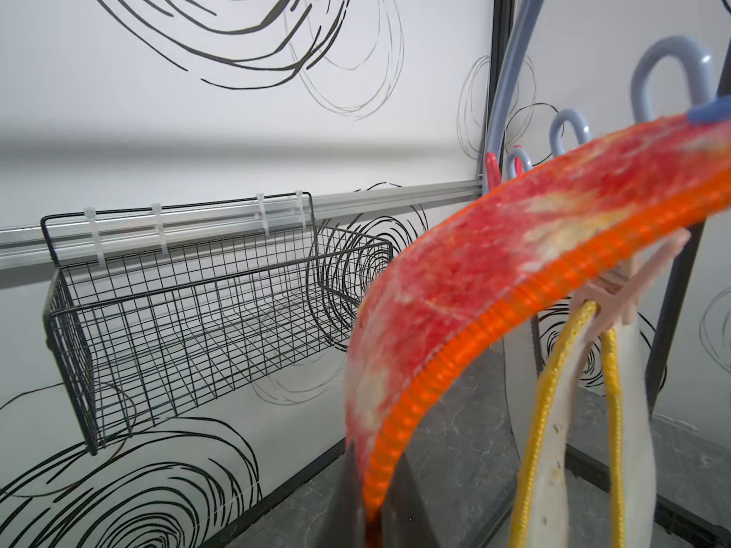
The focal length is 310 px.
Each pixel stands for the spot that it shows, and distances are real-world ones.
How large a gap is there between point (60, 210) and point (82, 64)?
0.403 feet

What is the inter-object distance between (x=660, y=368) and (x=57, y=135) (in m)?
0.660

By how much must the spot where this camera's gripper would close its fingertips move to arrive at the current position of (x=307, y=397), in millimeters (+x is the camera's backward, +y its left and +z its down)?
(-436, 102, 150)

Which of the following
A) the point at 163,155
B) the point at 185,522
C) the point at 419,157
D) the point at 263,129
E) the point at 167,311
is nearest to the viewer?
the point at 163,155

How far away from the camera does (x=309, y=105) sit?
0.419 m

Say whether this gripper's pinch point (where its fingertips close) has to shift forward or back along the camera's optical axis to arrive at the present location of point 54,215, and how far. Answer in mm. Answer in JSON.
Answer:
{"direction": "forward", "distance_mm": 166}

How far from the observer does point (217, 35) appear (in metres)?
0.334

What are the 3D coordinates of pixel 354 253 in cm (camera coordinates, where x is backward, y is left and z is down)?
(-53.4, 1.8, -3.3)

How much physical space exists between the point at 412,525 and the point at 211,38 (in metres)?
0.428

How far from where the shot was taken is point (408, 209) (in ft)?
2.004

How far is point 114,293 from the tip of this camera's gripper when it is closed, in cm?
33.4

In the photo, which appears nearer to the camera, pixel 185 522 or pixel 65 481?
pixel 65 481

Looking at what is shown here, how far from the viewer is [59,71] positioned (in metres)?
0.270

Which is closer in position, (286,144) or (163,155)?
(163,155)

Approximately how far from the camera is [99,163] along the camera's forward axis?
299mm

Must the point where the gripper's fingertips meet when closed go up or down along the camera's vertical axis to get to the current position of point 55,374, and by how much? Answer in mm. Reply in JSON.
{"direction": "down", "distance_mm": 44}

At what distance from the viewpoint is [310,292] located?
502mm

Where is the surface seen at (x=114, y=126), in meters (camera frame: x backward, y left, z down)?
(-0.300, 0.239, -0.132)

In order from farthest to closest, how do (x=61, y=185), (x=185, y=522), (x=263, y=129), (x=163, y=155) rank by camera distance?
(x=185, y=522)
(x=263, y=129)
(x=163, y=155)
(x=61, y=185)

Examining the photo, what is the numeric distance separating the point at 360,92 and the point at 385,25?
0.101m

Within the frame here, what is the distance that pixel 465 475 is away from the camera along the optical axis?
0.468 metres

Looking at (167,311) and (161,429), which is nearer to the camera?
(167,311)

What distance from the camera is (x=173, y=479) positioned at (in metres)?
0.408

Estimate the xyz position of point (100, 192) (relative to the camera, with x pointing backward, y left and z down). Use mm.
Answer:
(-304, 256, -74)

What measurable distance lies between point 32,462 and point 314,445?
35.4 cm

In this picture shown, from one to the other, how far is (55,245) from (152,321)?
0.114m

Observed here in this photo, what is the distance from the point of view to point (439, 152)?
2.023 ft
